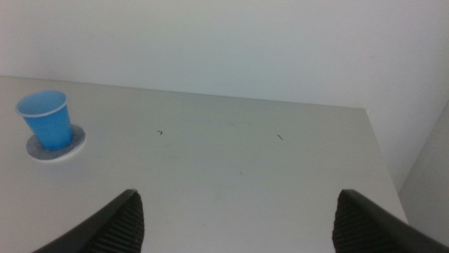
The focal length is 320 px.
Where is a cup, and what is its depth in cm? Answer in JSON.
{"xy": [48, 119], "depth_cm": 46.2}
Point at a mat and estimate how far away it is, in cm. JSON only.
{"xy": [51, 153], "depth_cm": 49.3}
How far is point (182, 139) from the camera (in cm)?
53.9
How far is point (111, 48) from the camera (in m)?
0.62
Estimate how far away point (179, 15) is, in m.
0.56
